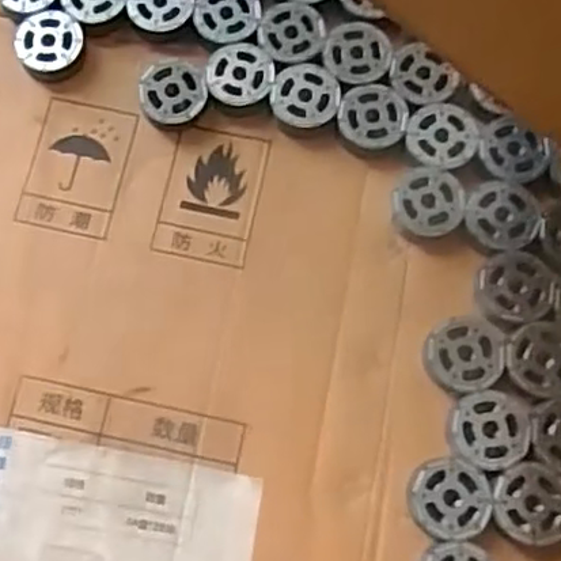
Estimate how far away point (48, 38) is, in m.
0.636
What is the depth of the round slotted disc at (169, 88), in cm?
62.9
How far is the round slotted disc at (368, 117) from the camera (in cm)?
61.6
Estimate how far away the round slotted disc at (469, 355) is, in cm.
56.3
